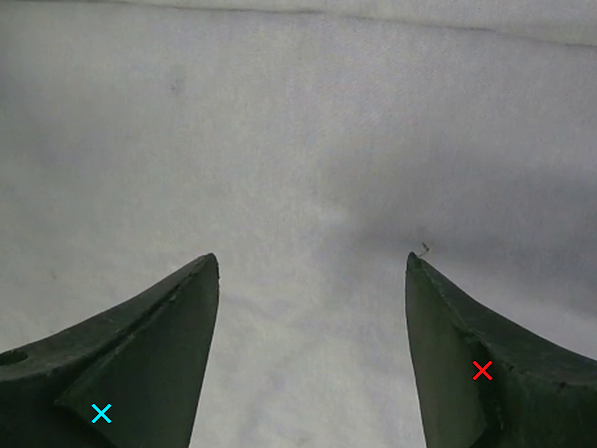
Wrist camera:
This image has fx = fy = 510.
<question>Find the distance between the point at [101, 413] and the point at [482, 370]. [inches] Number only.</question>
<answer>2.2</answer>
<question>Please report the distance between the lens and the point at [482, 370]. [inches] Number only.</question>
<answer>2.9</answer>
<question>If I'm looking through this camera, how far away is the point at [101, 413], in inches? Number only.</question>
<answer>3.0</answer>
